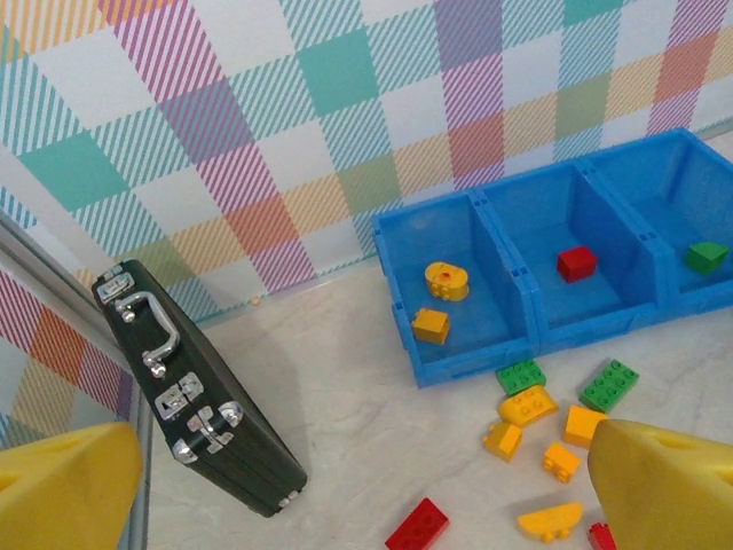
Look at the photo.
[request] In this picture, how far from the camera is the green brick located at (x=707, y=254)? Answer in inches.
[reply] About 22.5 inches
[request] Tell me the distance from the viewpoint to the spot at pixel (x=52, y=52). Answer in inches.
[reply] About 18.2 inches
[request] Going by depth from the camera, is the spot at pixel (x=469, y=368) the nearer one relative to the spot at pixel (x=465, y=252)? Return a boolean.
[reply] True
